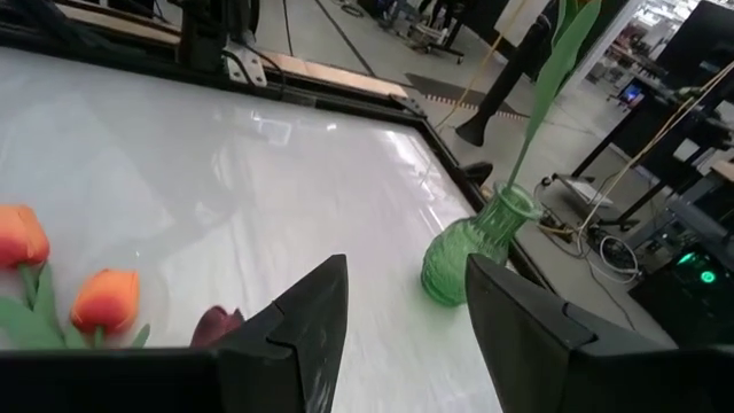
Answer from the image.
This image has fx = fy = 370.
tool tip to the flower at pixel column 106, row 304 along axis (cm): 9.6
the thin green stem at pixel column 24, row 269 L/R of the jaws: left
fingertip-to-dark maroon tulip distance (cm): 18.0
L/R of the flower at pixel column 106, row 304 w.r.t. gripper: left
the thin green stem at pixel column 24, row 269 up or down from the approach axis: down
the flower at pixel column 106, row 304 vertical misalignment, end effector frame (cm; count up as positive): -8.0
